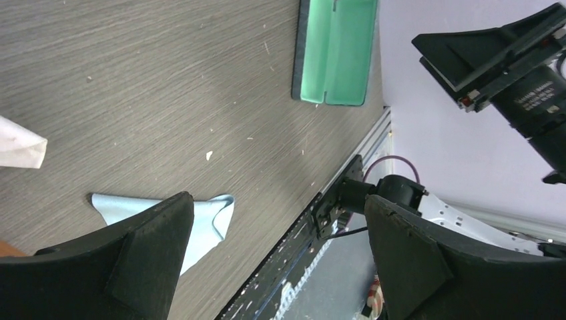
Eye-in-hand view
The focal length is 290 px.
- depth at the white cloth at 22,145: 18 centimeters
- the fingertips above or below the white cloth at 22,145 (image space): below
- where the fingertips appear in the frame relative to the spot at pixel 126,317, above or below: above
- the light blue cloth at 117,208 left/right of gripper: left
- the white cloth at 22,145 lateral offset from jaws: left 16 centimeters
